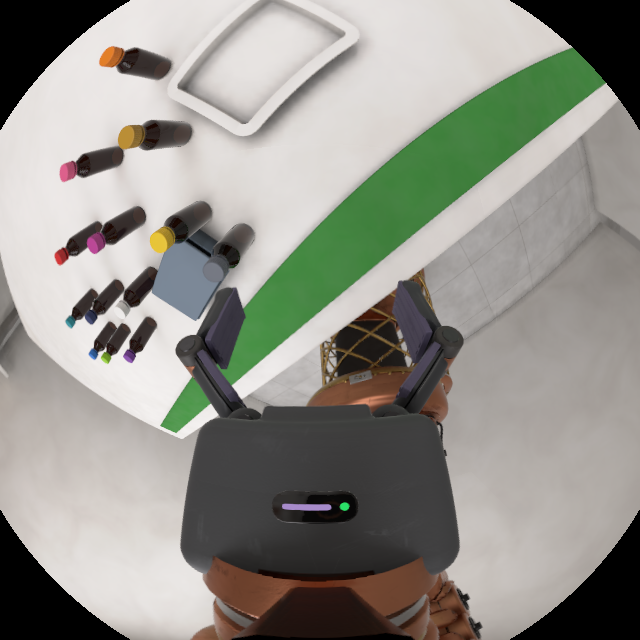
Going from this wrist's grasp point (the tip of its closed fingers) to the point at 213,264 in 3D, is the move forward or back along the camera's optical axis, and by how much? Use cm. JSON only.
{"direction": "forward", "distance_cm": 4.0}

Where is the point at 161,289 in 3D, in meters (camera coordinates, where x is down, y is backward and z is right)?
(-0.043, -0.258, -0.222)

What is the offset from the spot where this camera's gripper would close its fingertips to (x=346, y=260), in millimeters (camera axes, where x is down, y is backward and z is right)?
(-61, -137, 35)

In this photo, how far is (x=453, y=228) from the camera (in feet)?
0.786

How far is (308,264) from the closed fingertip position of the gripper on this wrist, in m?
0.153

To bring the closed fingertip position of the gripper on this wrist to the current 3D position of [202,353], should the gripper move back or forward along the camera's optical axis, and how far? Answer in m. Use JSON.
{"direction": "back", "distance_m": 0.046}

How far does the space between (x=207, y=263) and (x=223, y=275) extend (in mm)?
18

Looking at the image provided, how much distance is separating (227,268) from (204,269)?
0.071 feet

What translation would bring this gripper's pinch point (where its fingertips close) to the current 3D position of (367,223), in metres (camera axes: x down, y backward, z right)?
(-0.098, -0.104, 0.056)

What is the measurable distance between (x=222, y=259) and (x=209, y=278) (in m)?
0.021

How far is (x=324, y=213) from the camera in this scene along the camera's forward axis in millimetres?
237

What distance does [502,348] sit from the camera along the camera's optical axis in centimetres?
113.0

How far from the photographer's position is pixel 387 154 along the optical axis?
18.7cm

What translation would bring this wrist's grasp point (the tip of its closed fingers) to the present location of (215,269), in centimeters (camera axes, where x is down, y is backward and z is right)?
(-3.1, -4.4, -9.1)

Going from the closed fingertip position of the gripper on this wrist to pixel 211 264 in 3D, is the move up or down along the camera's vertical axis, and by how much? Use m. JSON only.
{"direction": "up", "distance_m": 0.035}

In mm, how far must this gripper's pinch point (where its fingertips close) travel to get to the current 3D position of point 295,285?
169

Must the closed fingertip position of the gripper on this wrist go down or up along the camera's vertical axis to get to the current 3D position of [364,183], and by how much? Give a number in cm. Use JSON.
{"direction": "up", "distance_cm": 13.4}

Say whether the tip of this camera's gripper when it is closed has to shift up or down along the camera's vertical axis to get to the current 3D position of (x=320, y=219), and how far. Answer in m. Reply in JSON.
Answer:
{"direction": "up", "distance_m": 0.103}

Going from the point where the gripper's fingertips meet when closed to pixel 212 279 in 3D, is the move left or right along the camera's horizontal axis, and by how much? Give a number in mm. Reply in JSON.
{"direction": "left", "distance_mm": 97}

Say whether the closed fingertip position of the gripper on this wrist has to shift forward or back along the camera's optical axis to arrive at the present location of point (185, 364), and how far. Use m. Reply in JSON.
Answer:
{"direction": "back", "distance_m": 0.045}
